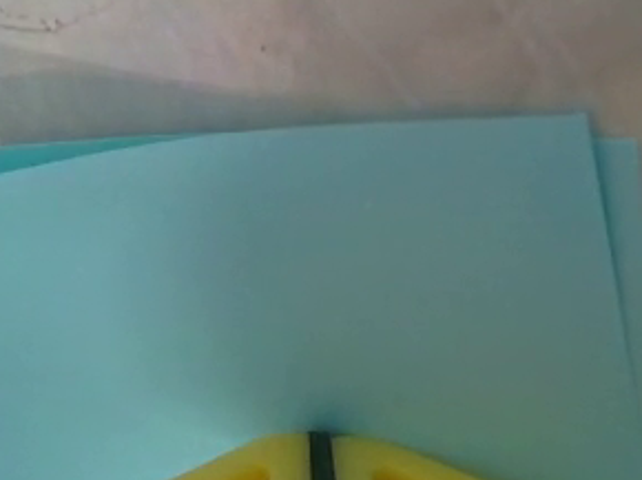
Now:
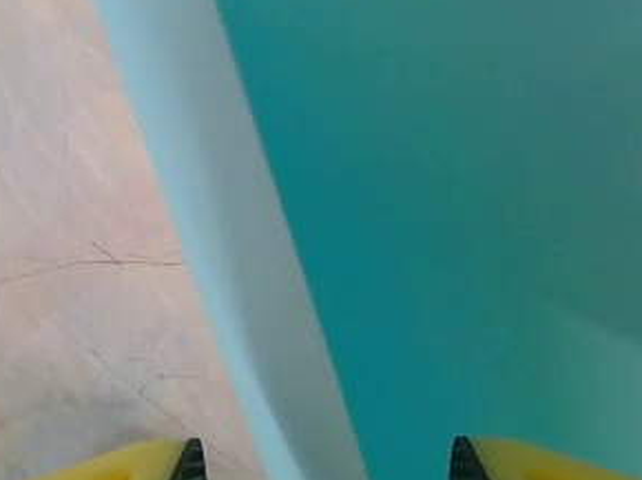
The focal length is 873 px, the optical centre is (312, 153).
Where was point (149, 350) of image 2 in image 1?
out of view
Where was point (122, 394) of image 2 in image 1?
out of view
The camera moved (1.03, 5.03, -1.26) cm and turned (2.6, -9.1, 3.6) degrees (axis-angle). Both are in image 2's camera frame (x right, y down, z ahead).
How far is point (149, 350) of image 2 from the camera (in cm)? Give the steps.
Same point in image 1: out of view, so can't triangulate
Estimated depth ≈ 18.2 cm
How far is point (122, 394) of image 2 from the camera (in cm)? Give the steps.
Same point in image 1: out of view, so can't triangulate
Estimated depth ≈ 20.2 cm
